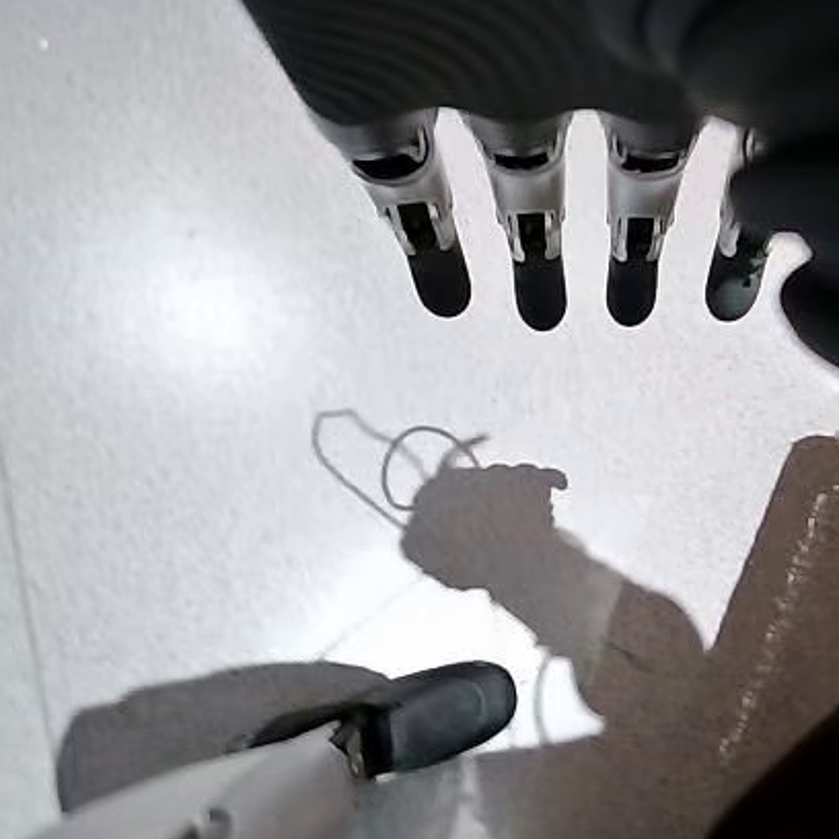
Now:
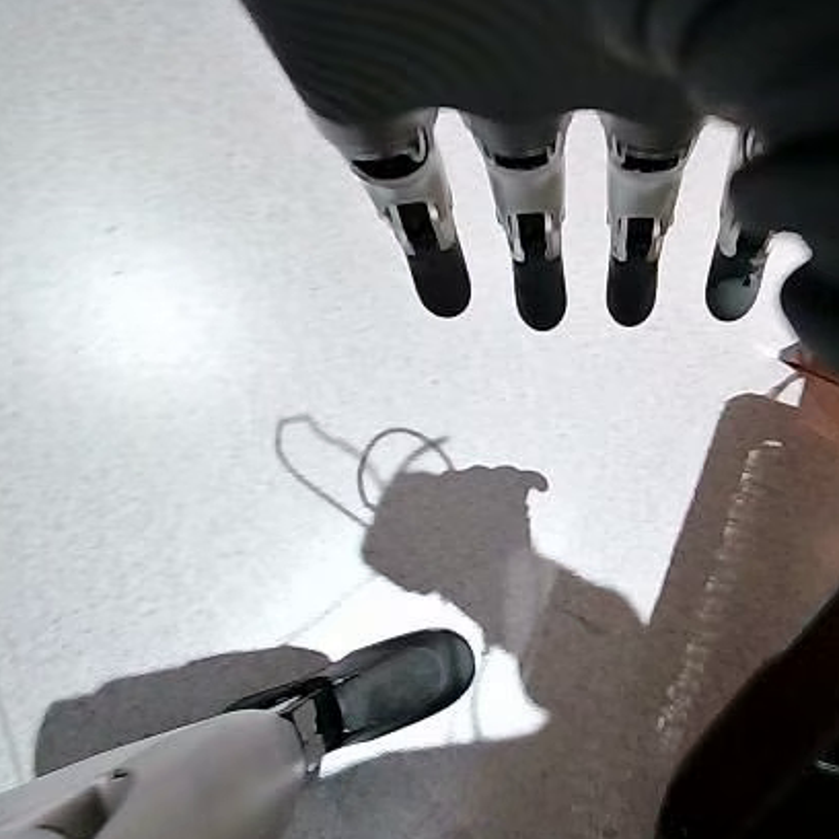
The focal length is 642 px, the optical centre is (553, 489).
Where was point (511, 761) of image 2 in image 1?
[545, 796]
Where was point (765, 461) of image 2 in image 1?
[831, 505]
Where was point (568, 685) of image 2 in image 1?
[609, 721]
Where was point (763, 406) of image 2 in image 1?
[831, 447]
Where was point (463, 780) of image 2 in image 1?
[496, 813]
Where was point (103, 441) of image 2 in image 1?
[167, 442]
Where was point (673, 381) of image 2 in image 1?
[736, 415]
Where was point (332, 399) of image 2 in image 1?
[391, 414]
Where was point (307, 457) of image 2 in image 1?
[362, 470]
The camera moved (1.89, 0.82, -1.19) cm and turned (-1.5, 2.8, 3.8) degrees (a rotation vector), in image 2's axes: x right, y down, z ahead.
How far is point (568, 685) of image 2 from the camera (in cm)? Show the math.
Same point in image 1: (609, 721)
Lens distortion: small
Corrected for the turn = (609, 721) rotated by (1.5, -2.8, -3.8) degrees = (592, 698)
Disparity in x = 592 - 568 = 24 px
Pixels from centre = 592 - 553 = 39 px
Depth = (focal length * move right - pixels from centre * move ahead) / disparity = (642 * 1.89 - 39 * (-1.19)) / 24 = (1213.38 - (-46.41)) / 24 = 1259.79 / 24 = 52.5 cm
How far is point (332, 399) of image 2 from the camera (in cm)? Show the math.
Same point in image 1: (391, 414)
Lens distortion: small
Corrected for the turn = (391, 414) rotated by (1.5, -2.8, -3.8) degrees = (351, 408)
Disparity in x = 351 - 332 = 19 px
Pixels from centre = 351 - 553 = -202 px
Depth = (focal length * move right - pixels from centre * move ahead) / disparity = (642 * 1.89 - (-202) * (-1.19)) / 19 = (1213.38 - 240.38) / 19 = 973 / 19 = 51.2 cm
